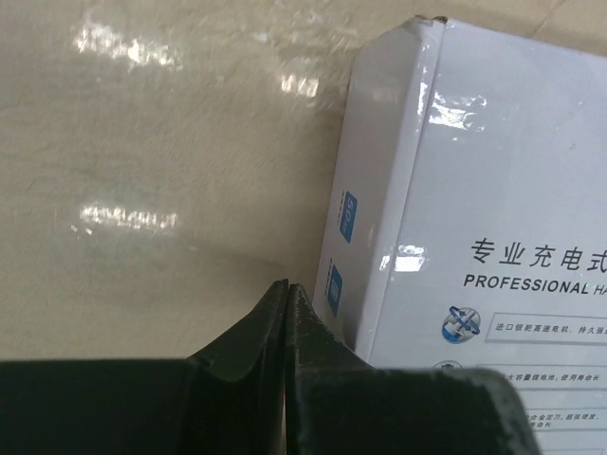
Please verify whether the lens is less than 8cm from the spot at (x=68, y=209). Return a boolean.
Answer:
False
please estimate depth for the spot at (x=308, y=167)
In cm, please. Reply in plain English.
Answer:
From the viewpoint of this photo, the spot at (x=308, y=167) is 15.4cm away.
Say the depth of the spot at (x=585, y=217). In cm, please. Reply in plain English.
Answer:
The distance from the camera to the spot at (x=585, y=217) is 11.7cm.
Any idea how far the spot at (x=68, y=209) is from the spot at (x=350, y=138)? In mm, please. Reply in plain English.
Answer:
distance from the spot at (x=68, y=209) to the spot at (x=350, y=138) is roughly 113mm
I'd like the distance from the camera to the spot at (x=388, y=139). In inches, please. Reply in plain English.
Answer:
Looking through the camera, the spot at (x=388, y=139) is about 4.2in away.
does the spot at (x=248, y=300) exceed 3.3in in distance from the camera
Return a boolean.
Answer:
True
